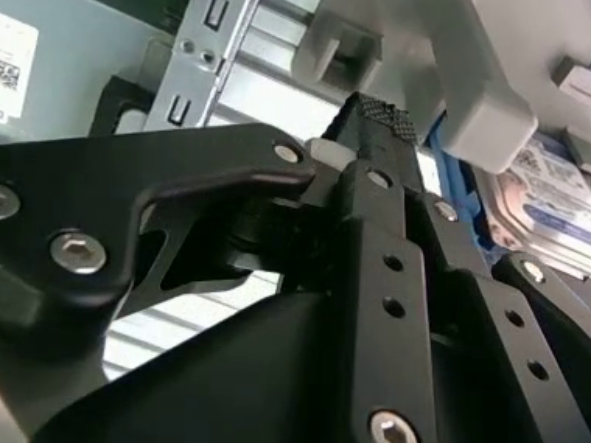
distance camera pixel (x=209, y=398)

6.8 cm.

Distance from pixel (x=188, y=305) to pixel (x=125, y=109)?

31.4 cm.

For this image, determine the depth of pixel (x=125, y=109).

21.1 cm.

Which is the closer of the two, pixel (x=188, y=305) or pixel (x=201, y=123)?

Pixel (x=201, y=123).

